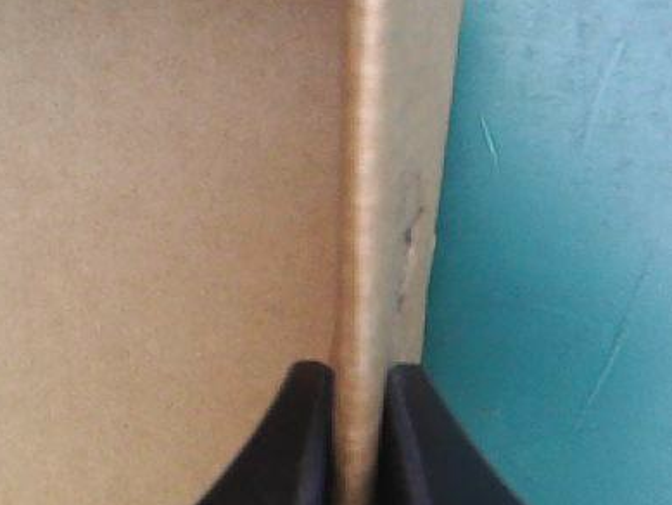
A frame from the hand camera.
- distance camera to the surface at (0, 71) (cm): 21
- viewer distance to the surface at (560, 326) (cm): 20
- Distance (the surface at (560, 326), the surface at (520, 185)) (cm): 3
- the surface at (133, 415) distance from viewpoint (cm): 22
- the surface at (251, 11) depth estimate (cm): 20
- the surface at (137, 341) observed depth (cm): 22
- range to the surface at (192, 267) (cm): 21
